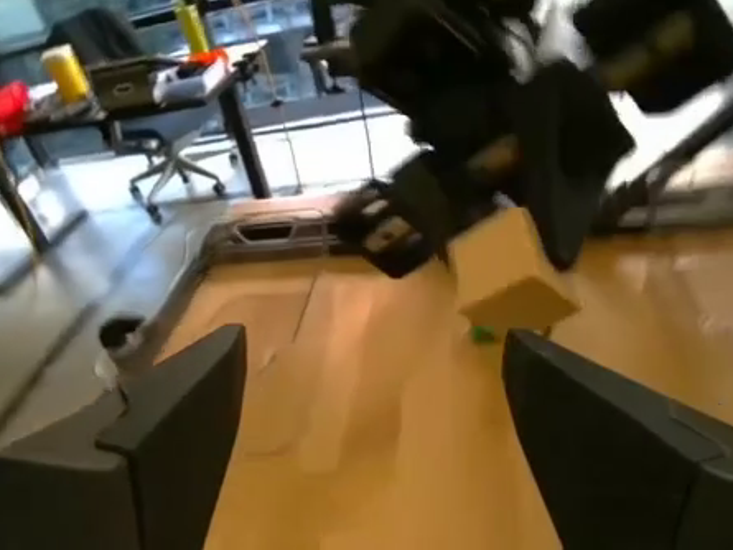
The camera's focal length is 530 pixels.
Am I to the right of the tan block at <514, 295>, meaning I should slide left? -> No.
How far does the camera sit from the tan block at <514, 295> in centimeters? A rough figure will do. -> 18 centimeters.
